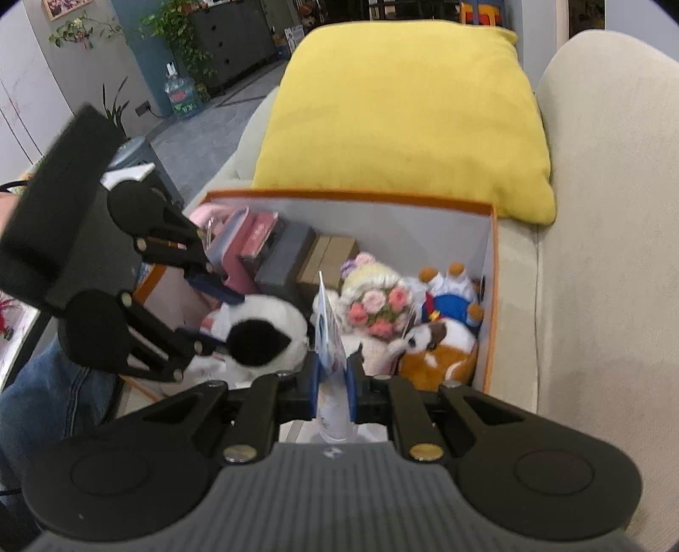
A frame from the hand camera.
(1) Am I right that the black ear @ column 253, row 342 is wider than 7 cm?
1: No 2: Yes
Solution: 1
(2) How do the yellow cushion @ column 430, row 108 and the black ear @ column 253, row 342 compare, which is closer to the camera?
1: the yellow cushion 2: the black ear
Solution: 2
